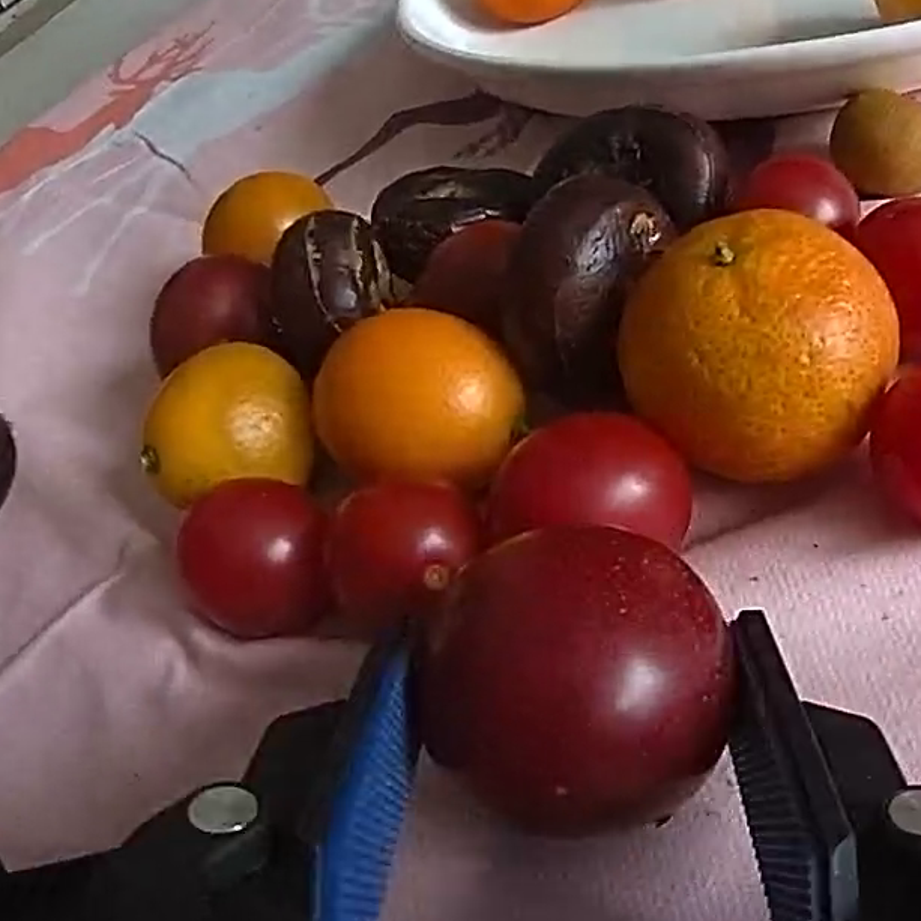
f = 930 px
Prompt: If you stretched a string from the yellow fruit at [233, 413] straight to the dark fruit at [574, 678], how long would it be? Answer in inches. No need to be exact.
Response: Approximately 4 in

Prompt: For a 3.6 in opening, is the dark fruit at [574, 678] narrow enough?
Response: Yes

